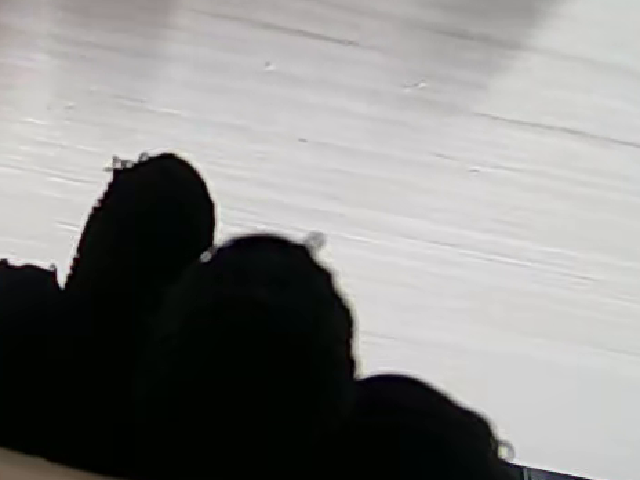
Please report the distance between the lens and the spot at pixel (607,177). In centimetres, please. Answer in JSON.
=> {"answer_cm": 20.2}
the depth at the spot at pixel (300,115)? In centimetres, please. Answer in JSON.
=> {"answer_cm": 18.3}
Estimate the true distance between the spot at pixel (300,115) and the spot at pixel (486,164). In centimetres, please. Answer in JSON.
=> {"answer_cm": 4.7}
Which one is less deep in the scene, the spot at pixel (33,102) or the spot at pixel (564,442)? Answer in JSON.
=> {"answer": "spot at pixel (33,102)"}
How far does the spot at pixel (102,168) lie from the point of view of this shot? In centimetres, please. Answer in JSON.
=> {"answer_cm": 20.3}
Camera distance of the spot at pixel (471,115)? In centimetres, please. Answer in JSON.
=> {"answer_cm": 18.3}
